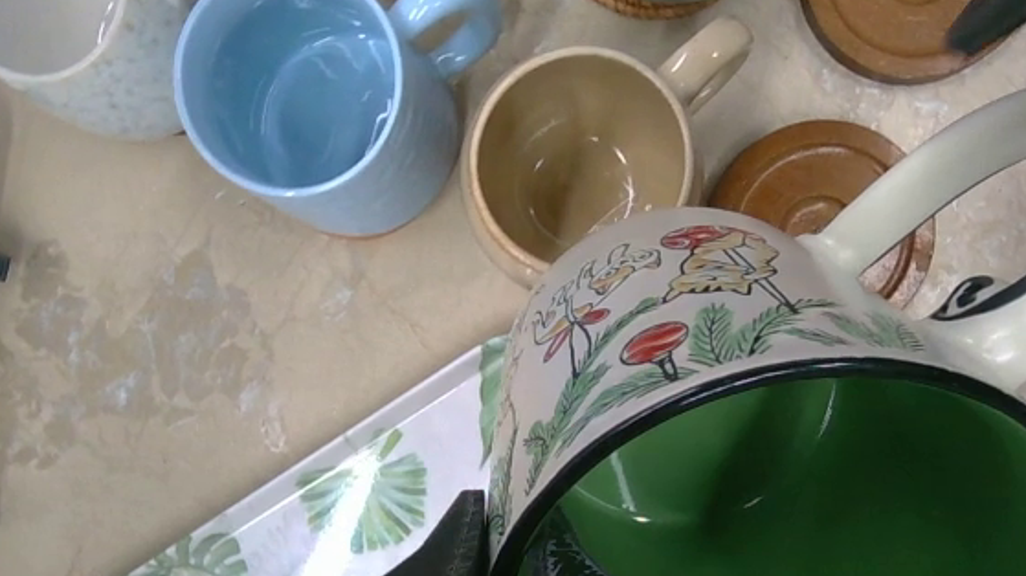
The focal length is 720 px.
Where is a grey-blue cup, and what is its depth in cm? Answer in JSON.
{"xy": [311, 103], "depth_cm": 35.0}
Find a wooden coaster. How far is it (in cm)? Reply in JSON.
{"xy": [801, 173], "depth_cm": 34.4}
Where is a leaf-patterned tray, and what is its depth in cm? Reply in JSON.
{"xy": [327, 527], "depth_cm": 38.2}
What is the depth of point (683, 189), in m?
0.266
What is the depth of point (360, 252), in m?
0.371
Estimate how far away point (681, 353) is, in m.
0.106
